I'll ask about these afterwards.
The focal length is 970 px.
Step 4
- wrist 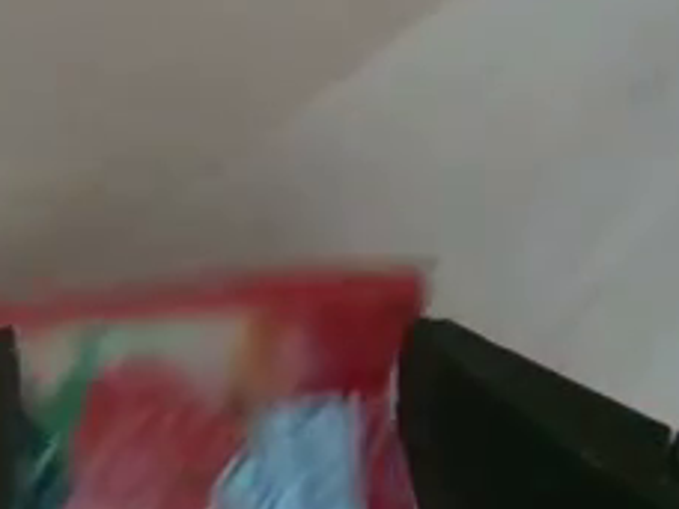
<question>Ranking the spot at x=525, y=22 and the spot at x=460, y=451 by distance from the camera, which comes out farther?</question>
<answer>the spot at x=525, y=22</answer>
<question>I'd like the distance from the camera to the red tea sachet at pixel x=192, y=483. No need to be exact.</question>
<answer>13 cm</answer>
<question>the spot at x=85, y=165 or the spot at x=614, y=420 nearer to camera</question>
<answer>the spot at x=614, y=420</answer>
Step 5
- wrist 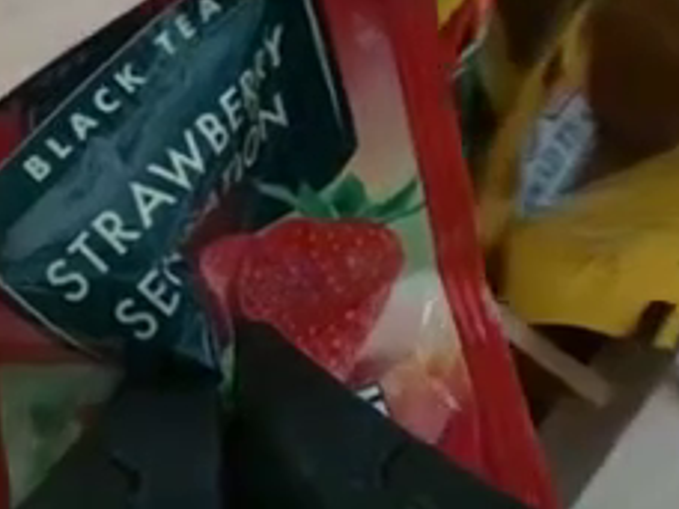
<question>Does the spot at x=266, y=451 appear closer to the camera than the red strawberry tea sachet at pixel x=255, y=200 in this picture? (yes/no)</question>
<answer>yes</answer>
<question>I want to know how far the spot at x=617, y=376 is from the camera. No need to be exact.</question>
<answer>15 cm</answer>
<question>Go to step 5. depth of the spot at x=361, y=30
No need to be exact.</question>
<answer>11 cm</answer>
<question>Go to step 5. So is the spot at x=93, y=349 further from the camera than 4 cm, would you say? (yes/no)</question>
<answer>yes</answer>
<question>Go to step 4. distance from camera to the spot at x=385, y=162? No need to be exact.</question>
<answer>14 cm</answer>
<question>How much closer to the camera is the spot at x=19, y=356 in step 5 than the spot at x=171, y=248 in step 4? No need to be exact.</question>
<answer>4 cm</answer>
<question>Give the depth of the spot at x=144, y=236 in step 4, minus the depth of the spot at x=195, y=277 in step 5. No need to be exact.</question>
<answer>3 cm</answer>
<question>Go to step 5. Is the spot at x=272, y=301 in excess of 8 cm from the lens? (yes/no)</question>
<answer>yes</answer>
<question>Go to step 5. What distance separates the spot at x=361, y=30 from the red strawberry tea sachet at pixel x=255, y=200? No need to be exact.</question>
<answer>2 cm</answer>
